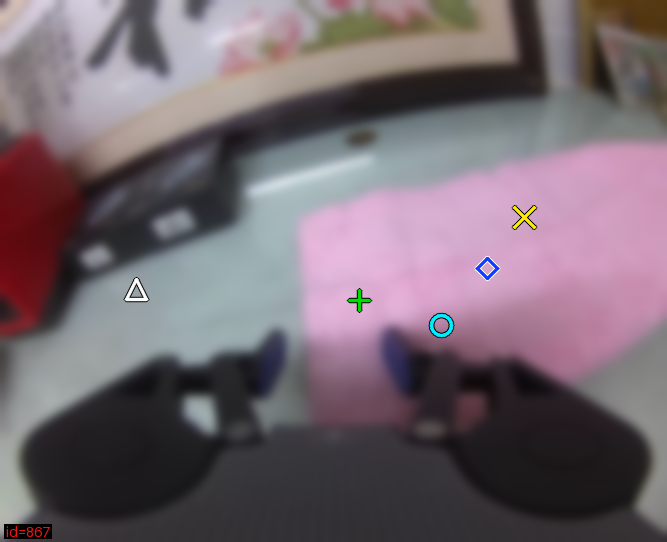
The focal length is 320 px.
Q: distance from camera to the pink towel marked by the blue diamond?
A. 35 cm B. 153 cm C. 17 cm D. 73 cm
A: C
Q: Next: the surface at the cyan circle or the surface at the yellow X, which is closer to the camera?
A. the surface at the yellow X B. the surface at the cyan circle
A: B
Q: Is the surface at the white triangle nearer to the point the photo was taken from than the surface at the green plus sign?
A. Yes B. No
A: B
